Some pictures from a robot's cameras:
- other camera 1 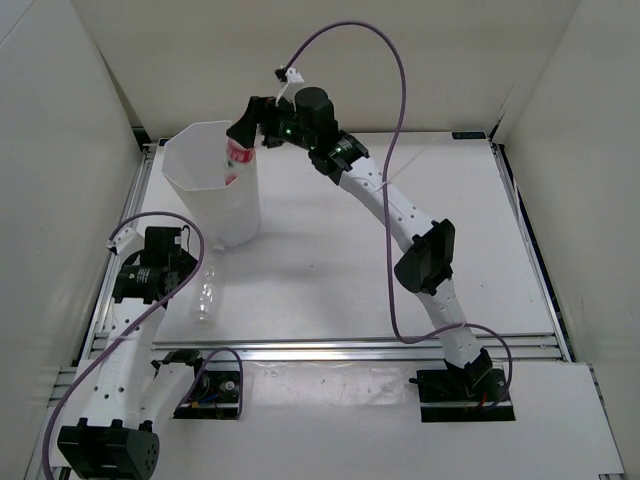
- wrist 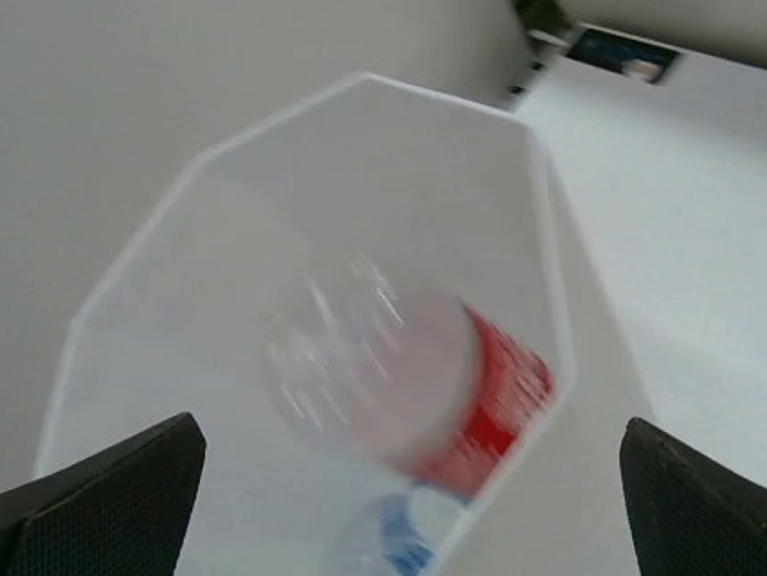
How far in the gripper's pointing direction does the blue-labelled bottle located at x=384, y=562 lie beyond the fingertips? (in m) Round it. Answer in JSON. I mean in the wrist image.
{"answer_m": 0.08}

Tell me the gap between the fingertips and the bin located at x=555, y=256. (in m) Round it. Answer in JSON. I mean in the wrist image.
{"answer_m": 0.07}

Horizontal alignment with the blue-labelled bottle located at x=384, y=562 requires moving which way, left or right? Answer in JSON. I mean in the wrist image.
{"answer": "left"}

